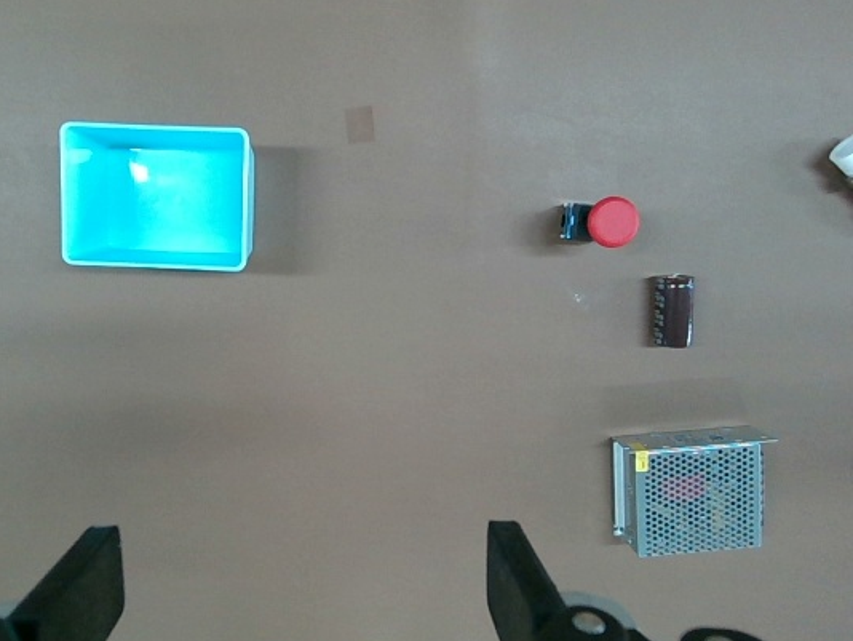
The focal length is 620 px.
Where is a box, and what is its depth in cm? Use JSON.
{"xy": [155, 197], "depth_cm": 54.2}
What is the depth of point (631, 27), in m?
0.52
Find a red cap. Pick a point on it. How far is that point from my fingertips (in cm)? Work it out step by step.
Where the fingertips would meet: pixel (307, 538), depth: about 16.4 cm
Red cap: pixel (614, 221), depth: about 46.6 cm
Ahead = object depth - fingertip depth = 46.6 - 16.4 = 30.2 cm
Right of the fingertips: about 21.2 cm
Down from the fingertips: about -12.5 cm
Distance = sqrt(ahead^2 + right^2 + down^2) = sqrt(30.2^2 + 21.2^2 + (-12.5)^2) = 39.0 cm
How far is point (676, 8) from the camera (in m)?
0.52
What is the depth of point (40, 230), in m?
0.55
